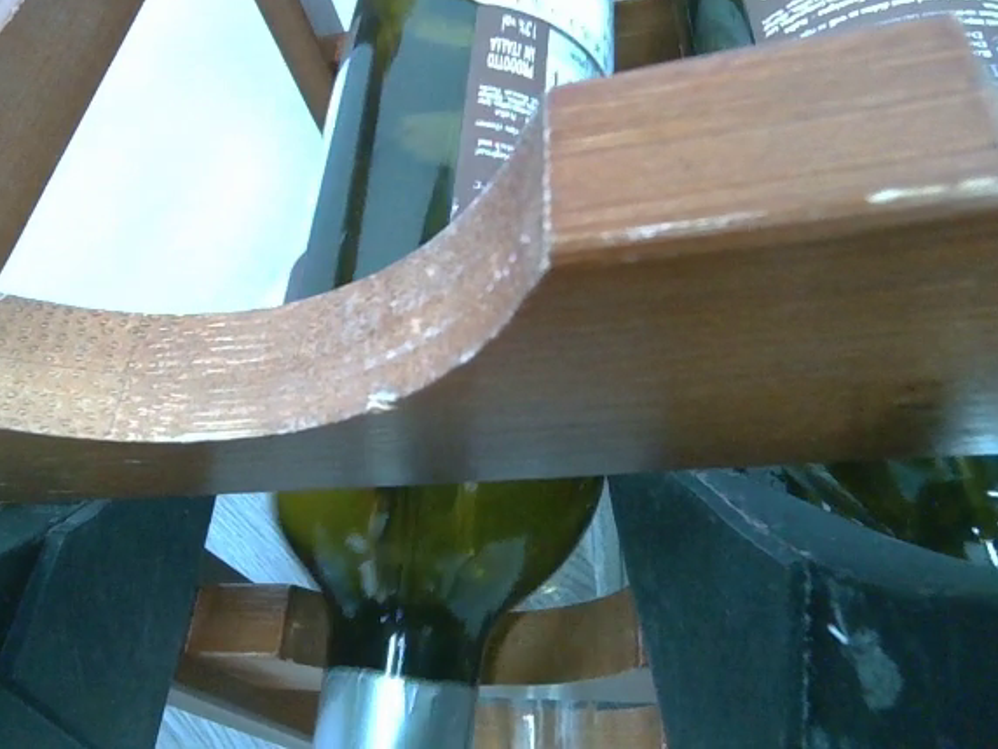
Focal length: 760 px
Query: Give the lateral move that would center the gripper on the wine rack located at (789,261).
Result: It's 1.0 in to the right.
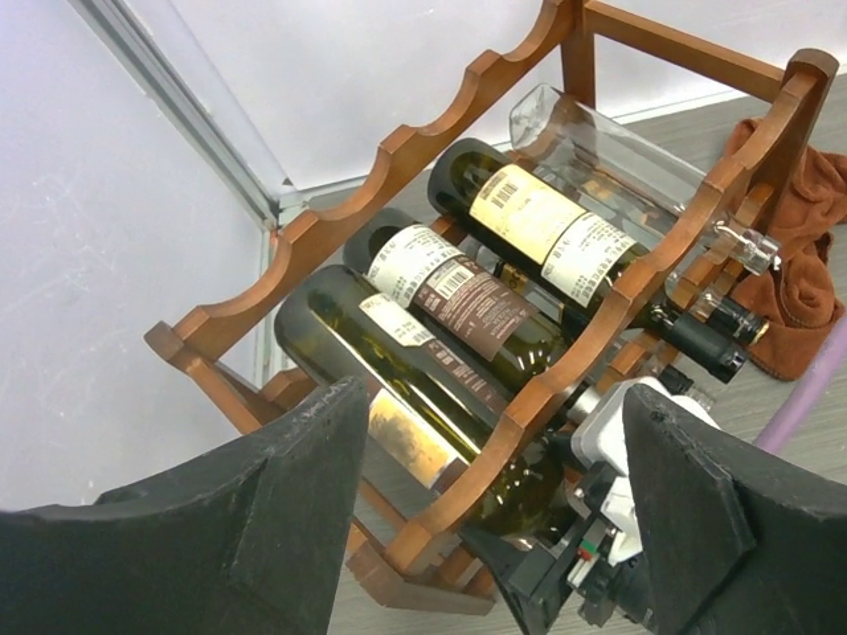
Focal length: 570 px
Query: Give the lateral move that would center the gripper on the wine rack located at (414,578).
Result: It's 1.7 in to the left.
